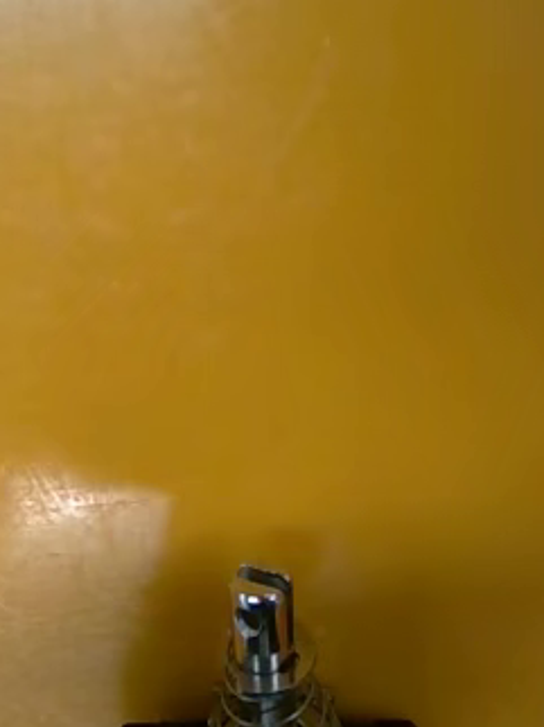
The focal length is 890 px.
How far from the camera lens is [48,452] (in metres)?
0.084

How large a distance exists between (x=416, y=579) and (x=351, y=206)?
0.130 feet

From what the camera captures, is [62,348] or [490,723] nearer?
[62,348]

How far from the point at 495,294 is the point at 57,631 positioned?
0.188 feet

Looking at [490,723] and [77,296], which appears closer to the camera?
[77,296]

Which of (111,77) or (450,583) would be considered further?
(450,583)

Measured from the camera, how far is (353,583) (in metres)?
0.090

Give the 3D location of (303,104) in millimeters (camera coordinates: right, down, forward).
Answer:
(2, -20, 68)

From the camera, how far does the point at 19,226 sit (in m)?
0.073

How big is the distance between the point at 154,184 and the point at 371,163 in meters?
0.017

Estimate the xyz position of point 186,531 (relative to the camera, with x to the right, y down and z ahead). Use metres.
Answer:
(-0.008, 0.016, 0.088)

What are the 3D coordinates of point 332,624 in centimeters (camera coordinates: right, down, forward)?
(0.6, 2.7, 9.3)

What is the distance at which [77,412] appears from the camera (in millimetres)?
82

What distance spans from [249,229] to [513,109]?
2.3cm

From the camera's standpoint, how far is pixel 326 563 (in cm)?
8.9

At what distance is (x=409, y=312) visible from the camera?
0.076 m

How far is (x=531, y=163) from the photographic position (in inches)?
2.73

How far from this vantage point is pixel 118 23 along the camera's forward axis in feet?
0.213

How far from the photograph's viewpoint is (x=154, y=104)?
0.223 ft
